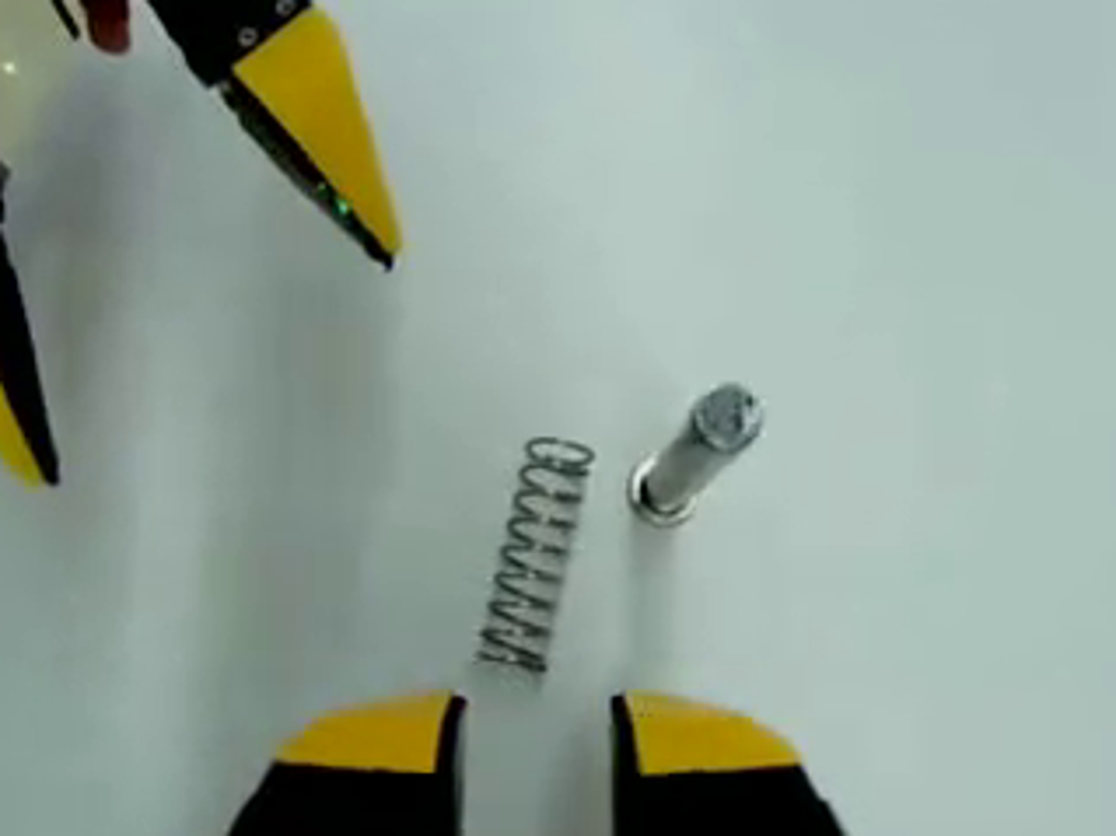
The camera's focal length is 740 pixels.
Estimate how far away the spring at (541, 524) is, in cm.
17.4
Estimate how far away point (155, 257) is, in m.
0.193
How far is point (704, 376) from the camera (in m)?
0.185
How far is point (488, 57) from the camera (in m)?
0.227
